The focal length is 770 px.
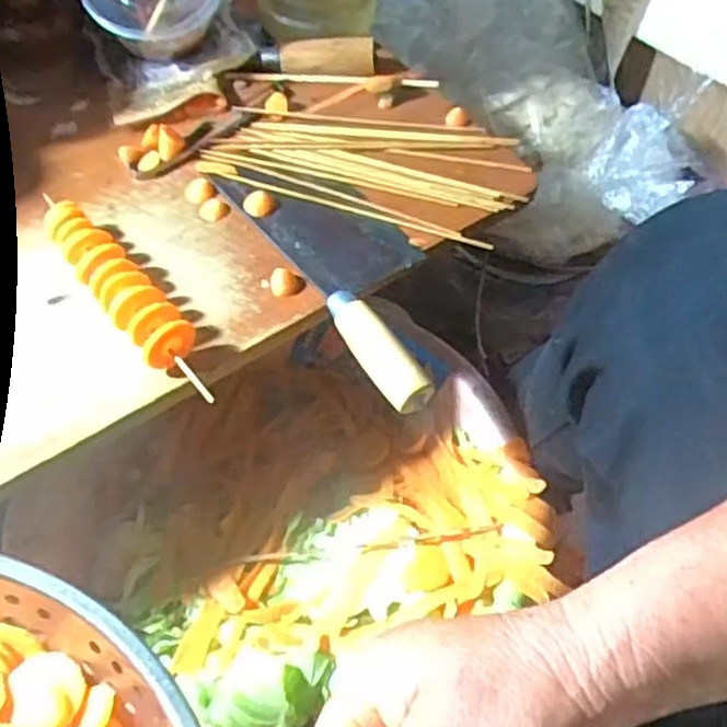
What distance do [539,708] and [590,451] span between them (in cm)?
17.4

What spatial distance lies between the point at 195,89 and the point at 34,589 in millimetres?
438

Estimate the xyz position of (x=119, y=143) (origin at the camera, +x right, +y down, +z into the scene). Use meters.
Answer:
(-0.196, -0.177, 0.617)

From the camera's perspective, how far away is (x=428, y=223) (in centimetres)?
60.3

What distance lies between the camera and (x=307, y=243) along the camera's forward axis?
1.914ft

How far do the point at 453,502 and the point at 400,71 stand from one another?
395mm

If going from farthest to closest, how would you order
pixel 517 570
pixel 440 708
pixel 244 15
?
pixel 244 15 > pixel 517 570 > pixel 440 708

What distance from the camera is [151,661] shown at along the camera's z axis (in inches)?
14.30

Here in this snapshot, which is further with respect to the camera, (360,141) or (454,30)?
(454,30)

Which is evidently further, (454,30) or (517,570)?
(454,30)

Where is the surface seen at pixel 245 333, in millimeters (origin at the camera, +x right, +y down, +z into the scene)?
(-82, -21, 532)

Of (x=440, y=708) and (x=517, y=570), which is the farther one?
(x=517, y=570)

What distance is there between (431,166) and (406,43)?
240 mm

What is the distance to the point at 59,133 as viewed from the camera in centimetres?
64.5

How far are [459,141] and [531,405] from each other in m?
0.254

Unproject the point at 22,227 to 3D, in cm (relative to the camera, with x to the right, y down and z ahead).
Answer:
(-25.9, -10.4, 58.3)

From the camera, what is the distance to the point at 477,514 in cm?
59.4

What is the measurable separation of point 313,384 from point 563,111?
42.4 cm

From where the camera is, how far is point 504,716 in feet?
0.803

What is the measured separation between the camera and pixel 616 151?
0.826 meters

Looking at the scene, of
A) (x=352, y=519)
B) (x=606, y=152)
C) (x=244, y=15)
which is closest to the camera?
(x=352, y=519)

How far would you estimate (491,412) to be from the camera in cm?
63.8

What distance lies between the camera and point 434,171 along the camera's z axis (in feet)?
2.095
